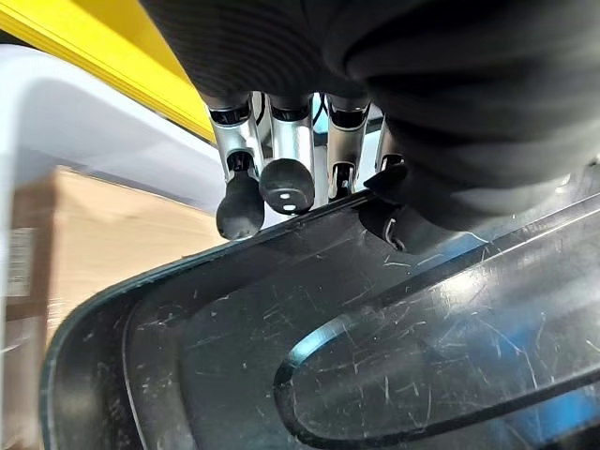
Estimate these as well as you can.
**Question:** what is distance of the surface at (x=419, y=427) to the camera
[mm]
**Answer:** I'd estimate 164 mm.

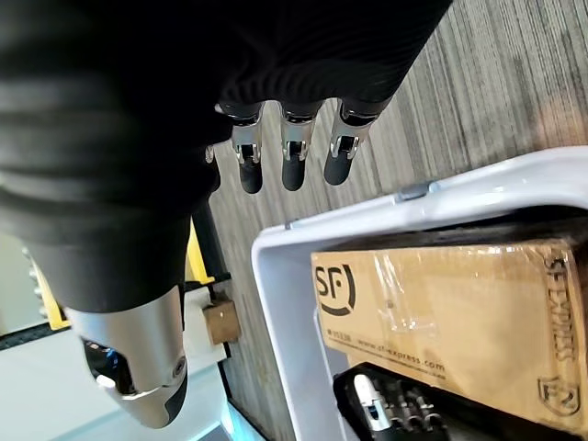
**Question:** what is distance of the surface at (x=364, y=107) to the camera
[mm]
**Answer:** I'd estimate 113 mm.

